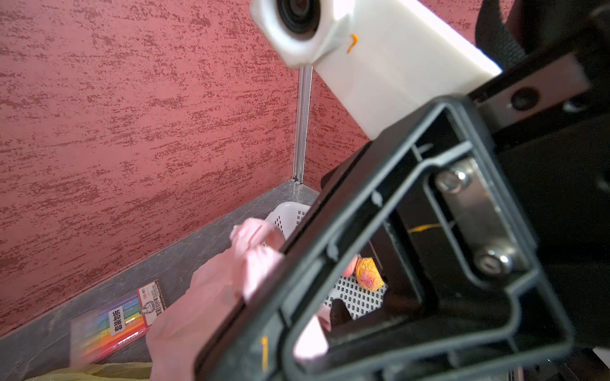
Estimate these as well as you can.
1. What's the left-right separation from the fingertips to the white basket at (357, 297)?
Right by 0.120 metres
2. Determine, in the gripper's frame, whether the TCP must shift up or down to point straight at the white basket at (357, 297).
Down
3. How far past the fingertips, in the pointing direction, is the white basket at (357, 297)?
0.256 metres
